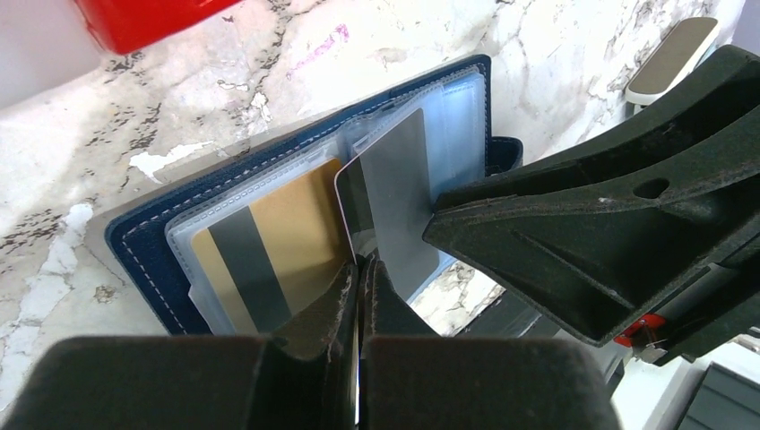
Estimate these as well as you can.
To shift the view from the grey credit card at 403,188 toward the gold credit card at 287,215, should the camera pan right or left?
left
Counting the gold credit card at 287,215 and the grey credit card at 403,188, how many lie further right in the image than the grey credit card at 403,188: one or none?
none
